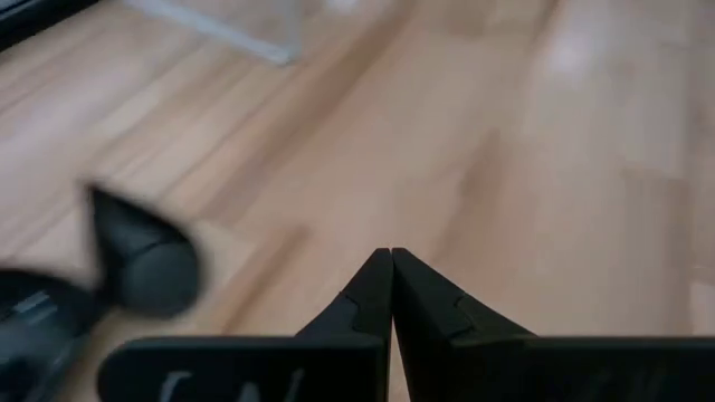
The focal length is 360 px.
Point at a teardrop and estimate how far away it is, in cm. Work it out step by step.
Pixel: (140, 257)
Opposite edges: (97, 242), (200, 289)
Apparent span = sqrt((200 - 97)^2 + (289 - 242)^2) = 113 px
True span ≈ 6.0 cm
Depth = focal length * true span / apparent span = 360 * 6.0 / 113 = 19.1 cm
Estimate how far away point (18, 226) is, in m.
0.21
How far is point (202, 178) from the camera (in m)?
0.24
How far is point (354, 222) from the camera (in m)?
0.22
